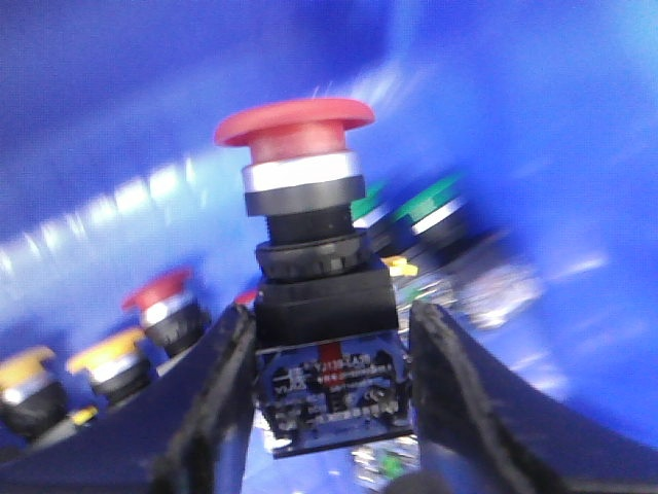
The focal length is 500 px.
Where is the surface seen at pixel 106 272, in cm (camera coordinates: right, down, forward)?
(-12.3, 2.6, 28.0)

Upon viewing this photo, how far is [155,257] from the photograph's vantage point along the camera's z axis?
0.929 feet

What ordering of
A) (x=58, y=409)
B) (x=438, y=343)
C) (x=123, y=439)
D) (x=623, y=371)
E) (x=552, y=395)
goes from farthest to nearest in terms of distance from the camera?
(x=552, y=395) → (x=58, y=409) → (x=623, y=371) → (x=438, y=343) → (x=123, y=439)

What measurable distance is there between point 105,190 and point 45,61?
0.08 meters

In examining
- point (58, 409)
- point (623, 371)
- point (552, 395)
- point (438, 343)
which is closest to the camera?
point (438, 343)

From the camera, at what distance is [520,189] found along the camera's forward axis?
0.757 ft

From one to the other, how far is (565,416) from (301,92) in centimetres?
26.1

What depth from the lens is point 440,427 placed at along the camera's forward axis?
97mm

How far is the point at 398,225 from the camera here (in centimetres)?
27.1

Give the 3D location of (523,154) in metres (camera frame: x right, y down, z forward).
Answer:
(0.083, -0.029, 0.216)

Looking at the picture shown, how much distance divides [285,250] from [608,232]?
135 millimetres

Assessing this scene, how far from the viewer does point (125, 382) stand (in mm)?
244

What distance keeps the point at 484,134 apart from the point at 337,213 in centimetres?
14.3

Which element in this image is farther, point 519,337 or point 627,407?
point 519,337

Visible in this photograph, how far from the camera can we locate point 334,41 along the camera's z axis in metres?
0.31

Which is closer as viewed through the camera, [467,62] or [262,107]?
[262,107]

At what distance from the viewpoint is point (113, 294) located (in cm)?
27.8

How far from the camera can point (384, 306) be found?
0.377 ft

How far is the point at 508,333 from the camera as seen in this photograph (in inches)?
11.22

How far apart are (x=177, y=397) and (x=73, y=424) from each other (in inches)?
7.89

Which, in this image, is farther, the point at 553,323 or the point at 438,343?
the point at 553,323

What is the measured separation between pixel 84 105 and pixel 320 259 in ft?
0.70

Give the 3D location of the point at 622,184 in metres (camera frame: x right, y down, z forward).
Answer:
(0.099, -0.013, 0.172)
